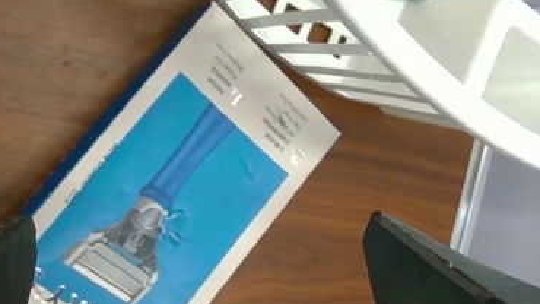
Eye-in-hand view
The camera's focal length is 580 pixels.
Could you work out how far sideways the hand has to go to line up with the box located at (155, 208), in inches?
1.0 inches to the left, approximately.
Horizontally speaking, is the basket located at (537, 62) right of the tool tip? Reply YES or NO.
YES
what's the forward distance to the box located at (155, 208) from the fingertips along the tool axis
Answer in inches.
It's 3.8 inches.
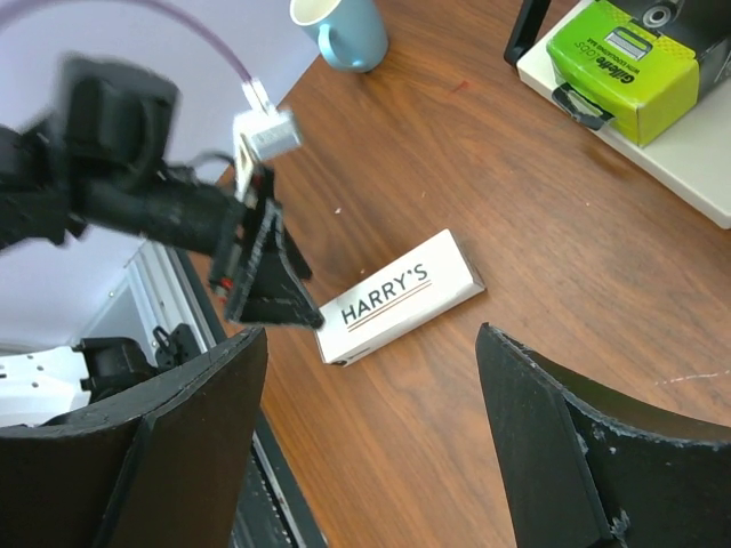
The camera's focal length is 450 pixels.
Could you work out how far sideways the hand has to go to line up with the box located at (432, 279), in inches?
2.1 inches to the right, approximately.
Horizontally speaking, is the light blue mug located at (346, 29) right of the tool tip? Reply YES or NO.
NO
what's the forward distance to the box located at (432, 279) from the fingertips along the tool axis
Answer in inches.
It's 7.0 inches.
